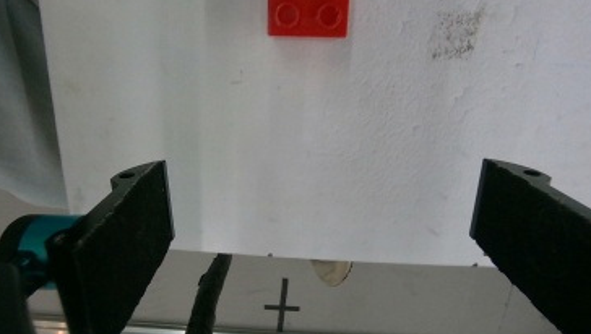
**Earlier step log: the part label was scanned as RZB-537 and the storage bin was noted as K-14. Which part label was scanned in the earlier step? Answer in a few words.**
Part label RZB-537

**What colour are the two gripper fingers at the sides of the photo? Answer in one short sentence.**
The gripper fingers are black.

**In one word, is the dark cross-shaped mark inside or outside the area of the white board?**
Outside

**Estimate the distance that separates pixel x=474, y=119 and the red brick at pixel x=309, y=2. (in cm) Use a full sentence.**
In the real scene, pixel x=474, y=119 and the red brick at pixel x=309, y=2 are separated by 12.0 cm, point to point.

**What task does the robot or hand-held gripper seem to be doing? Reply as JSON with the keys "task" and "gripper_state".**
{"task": "reaching to pick up a toy block", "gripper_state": "open"}

